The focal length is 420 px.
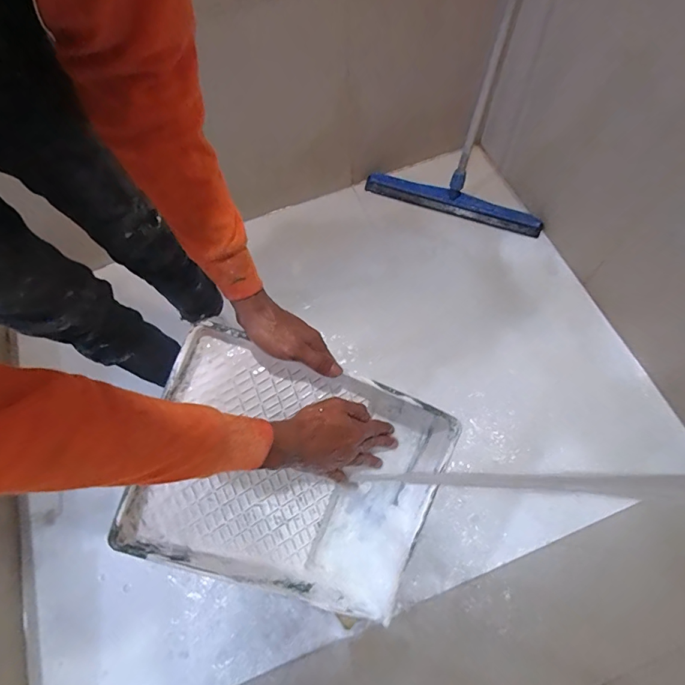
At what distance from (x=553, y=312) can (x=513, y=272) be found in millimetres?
173

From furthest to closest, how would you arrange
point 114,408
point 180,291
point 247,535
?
point 180,291 → point 247,535 → point 114,408

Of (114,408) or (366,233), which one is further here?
(366,233)

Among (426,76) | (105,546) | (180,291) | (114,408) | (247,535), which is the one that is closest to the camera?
(114,408)

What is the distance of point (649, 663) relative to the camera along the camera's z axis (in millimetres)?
809

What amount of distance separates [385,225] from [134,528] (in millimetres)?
1147

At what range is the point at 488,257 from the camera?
51.89 inches

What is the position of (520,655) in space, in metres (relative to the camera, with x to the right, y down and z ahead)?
(0.360, 0.632, 0.839)

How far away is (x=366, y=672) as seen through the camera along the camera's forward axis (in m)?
0.855

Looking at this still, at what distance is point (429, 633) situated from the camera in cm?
85.9

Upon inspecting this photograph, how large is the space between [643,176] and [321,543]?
107.7 cm

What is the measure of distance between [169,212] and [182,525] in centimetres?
37.3

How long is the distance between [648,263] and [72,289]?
132.4 cm

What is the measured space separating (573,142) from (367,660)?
136.7cm

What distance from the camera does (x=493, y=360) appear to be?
1171mm

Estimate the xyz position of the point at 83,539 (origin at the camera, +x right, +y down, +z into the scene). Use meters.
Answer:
(-0.617, 0.470, 0.991)

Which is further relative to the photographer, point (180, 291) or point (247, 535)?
point (180, 291)

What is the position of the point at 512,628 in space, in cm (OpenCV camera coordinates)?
(35.5, 59.8, 86.8)

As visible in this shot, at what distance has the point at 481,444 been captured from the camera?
1047mm

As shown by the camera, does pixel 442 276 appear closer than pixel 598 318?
No

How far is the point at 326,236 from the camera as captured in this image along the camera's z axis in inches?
52.41

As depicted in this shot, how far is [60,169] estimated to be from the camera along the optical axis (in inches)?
21.33

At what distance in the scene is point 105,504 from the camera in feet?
3.232
